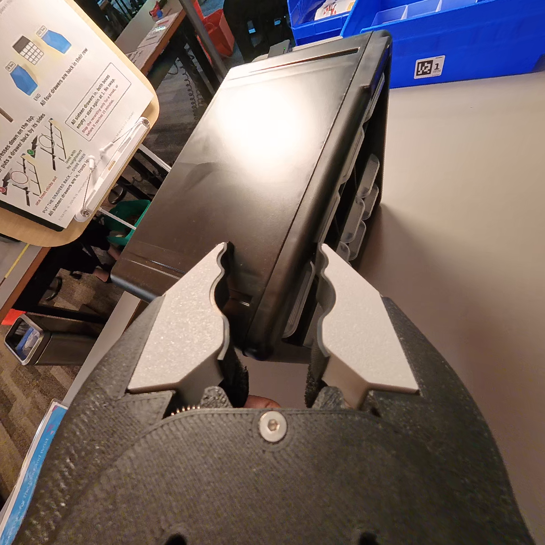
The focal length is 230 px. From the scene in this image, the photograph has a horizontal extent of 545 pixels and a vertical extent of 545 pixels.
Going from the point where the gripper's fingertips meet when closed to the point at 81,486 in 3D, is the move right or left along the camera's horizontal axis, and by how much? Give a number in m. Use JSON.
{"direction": "left", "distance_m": 0.037}

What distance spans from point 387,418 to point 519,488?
29.5 cm

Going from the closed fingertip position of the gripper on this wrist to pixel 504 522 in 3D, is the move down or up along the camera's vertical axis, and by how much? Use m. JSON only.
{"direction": "down", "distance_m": 0.061}

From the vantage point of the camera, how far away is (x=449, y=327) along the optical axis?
0.269 metres

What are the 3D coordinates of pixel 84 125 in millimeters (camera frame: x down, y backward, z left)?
(-229, -355, 293)

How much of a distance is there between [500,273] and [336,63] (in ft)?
0.945

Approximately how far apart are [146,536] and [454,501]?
53 mm

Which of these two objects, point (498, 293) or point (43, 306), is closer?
point (498, 293)

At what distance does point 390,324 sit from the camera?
80mm

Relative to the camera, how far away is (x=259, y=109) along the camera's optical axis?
19.8cm

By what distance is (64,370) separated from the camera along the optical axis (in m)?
1.773

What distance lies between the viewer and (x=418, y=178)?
35.0cm

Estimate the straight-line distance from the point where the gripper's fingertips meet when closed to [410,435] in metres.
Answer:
0.118

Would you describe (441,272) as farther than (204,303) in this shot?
Yes

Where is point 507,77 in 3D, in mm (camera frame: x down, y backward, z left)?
(-302, -355, -364)

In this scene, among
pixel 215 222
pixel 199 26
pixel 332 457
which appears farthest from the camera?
pixel 199 26

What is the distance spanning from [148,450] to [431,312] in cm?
32.2

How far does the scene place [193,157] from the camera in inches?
8.20

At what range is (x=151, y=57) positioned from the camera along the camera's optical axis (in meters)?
1.396

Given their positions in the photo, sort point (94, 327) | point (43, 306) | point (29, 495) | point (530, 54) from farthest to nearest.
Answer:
point (94, 327) → point (43, 306) → point (29, 495) → point (530, 54)

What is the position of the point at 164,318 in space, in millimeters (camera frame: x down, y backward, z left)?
(17, -83, 39)

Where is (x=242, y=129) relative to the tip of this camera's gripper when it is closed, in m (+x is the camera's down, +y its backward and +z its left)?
(-0.107, -0.044, 0.026)

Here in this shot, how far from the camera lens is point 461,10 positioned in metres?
0.307

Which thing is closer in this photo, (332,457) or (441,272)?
(332,457)

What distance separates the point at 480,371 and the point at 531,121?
0.354 metres

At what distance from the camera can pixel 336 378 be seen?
69 mm

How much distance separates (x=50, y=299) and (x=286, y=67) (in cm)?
295.9
